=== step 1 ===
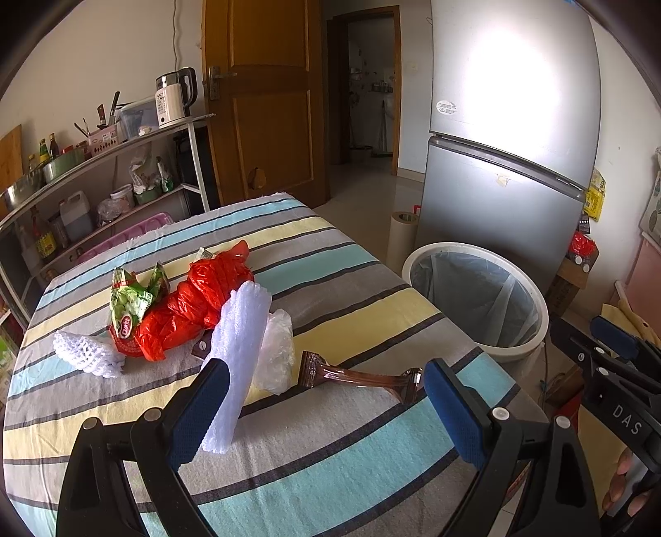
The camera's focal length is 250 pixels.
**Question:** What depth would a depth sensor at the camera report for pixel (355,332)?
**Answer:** about 8.4 in

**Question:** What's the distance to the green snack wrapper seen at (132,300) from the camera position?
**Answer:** about 6.4 in

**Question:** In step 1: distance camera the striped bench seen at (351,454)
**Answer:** about 5.3 in

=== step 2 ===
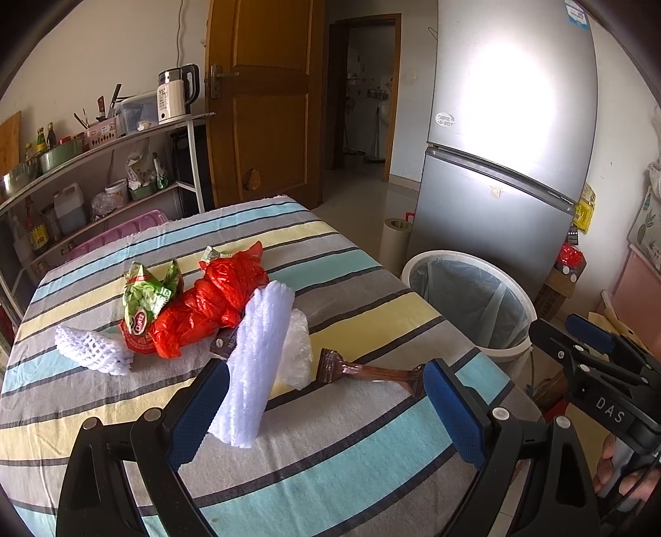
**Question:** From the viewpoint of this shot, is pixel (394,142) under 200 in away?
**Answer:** yep

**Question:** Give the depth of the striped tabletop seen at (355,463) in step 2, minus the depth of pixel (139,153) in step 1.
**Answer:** -25.2 in

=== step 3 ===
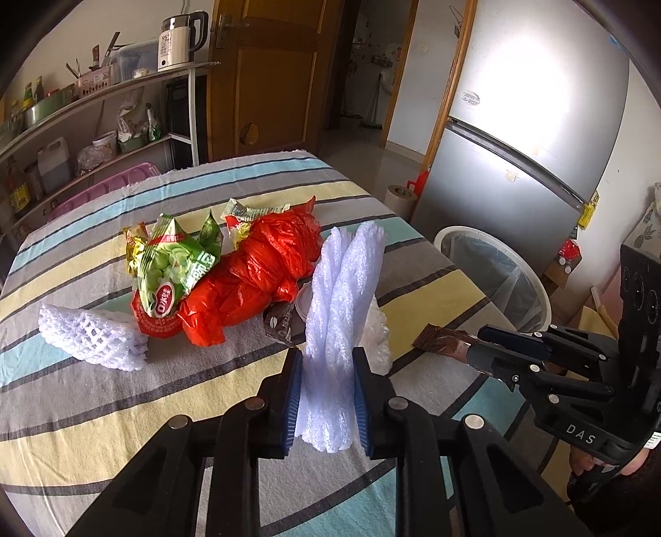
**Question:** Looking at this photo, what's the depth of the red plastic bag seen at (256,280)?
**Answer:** about 5.9 in

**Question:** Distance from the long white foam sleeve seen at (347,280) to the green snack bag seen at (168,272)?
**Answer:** about 3.9 in

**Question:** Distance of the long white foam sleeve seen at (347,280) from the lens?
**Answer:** about 4.5 in

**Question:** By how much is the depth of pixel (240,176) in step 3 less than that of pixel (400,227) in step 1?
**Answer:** 25.0 in

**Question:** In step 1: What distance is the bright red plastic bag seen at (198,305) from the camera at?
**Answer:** about 7.2 in

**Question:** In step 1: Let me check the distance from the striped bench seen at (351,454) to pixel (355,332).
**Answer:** about 4.1 in

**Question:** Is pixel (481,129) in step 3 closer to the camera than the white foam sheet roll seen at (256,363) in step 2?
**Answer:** nope

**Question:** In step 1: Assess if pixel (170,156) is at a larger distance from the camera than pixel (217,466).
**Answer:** yep

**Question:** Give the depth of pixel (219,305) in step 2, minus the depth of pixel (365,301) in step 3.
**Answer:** 3.0 in

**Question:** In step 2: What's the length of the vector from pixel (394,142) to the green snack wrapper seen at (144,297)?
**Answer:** about 103.9 in

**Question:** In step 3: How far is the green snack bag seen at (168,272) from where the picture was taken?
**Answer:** about 4.9 in

